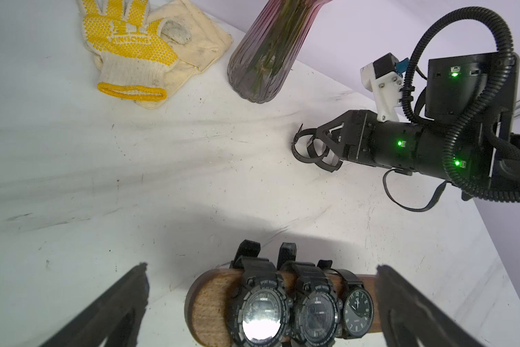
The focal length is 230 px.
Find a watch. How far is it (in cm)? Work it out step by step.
Location: (260, 303)
Edge pixels: (230, 298), (291, 302)
Apparent size = sqrt((291 - 230)^2 + (302 - 298)^2) = 61 px
Physical size: about 4.9 cm
Distance = focal length * physical size / apparent size = 230 * 4.9 / 61 = 18.5 cm
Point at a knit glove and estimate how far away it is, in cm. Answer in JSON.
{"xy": [135, 58], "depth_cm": 31.7}
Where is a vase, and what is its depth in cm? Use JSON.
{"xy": [262, 61], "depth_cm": 36.8}
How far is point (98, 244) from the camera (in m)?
0.228
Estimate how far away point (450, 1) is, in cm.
48.1
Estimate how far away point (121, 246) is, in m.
0.236
